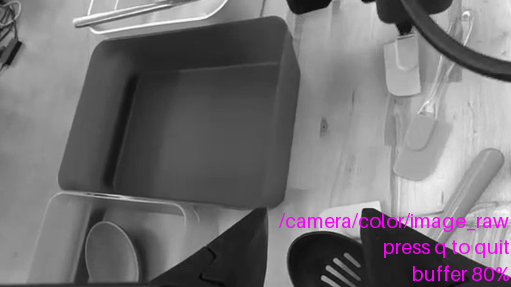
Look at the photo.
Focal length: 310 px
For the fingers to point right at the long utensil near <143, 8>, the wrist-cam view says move up.
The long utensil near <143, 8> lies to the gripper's left.
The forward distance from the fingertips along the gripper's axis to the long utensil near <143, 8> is 30.9 cm.
